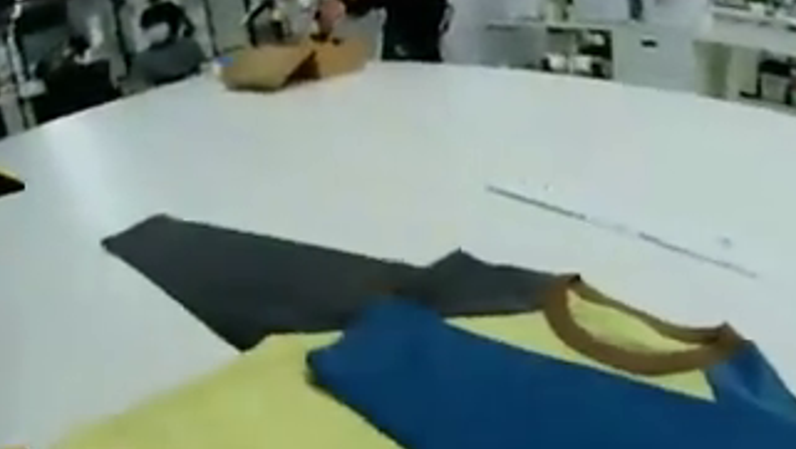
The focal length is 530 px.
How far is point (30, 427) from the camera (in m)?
0.29
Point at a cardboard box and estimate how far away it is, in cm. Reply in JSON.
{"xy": [266, 68], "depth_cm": 129.4}
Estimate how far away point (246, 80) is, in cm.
132.5
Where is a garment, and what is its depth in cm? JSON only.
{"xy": [546, 442], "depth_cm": 22.3}
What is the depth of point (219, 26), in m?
5.36
